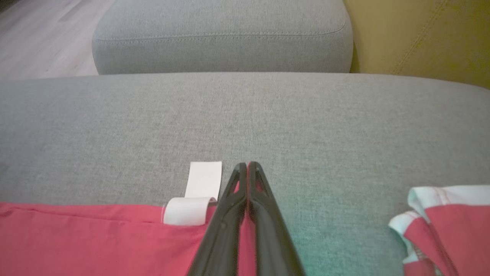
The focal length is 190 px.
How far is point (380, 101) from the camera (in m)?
0.19
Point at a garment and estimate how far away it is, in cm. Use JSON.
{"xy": [96, 238], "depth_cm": 12.0}
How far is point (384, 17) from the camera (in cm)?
31.2
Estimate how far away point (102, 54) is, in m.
0.37
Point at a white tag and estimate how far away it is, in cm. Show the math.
Location: (203, 184)
Edges: (188, 178), (220, 180)
Size in pixels = sqrt((220 - 188)^2 + (180 - 178)^2) = 32 px
Real size: about 2.5 cm
Distance = focal length * real size / size in pixels = 190 * 2.5 / 32 = 14.8 cm
